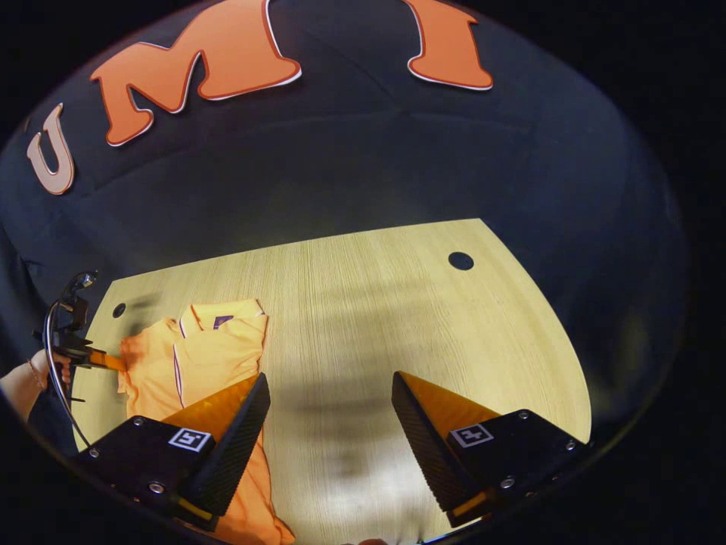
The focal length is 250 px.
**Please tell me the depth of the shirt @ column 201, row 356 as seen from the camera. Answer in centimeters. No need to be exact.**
31 centimeters.

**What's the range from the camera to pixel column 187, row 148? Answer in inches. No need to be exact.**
11 inches.

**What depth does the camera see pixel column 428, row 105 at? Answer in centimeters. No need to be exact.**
29 centimeters.

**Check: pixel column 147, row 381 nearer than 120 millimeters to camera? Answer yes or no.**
No.

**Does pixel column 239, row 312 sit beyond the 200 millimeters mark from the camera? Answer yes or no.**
Yes.

